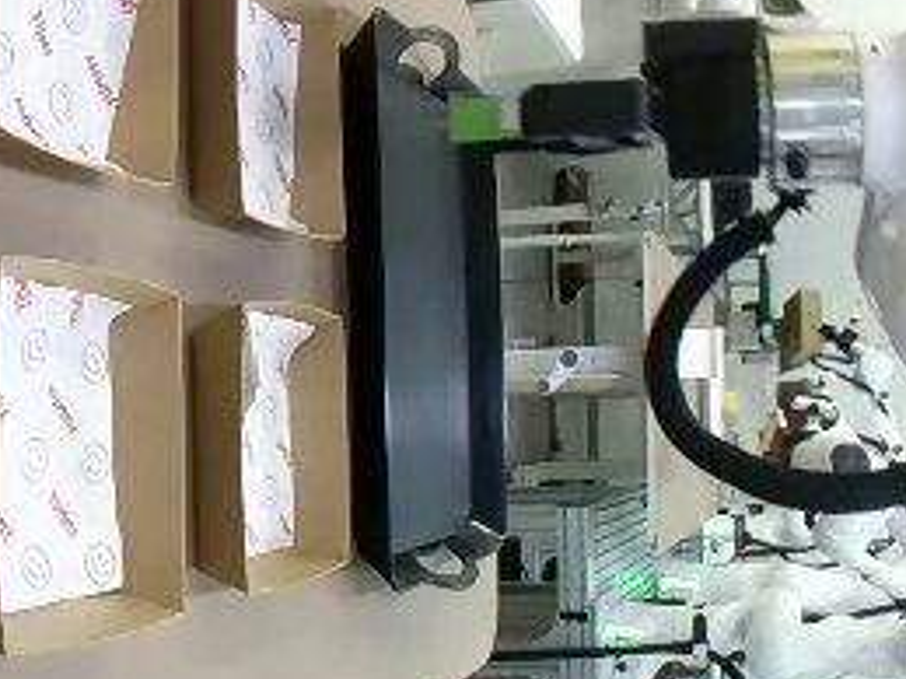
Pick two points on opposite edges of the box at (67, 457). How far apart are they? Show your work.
True size: about 15.7 cm
Endpoints: (64, 263), (70, 644)
Size in pixels = sqrt((70 - 64)^2 + (644 - 263)^2) = 381 px
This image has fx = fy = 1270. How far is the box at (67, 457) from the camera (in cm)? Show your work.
Distance from the camera = focal length * true size / size in pixels = 1270 * 15.7 / 381 = 52.3 cm
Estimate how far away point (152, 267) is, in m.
0.590
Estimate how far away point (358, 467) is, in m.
0.822
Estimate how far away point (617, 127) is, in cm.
63.9
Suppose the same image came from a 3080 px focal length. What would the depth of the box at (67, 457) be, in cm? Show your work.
Distance from the camera = focal length * true size / size in pixels = 3080 * 15.7 / 381 = 126.9 cm
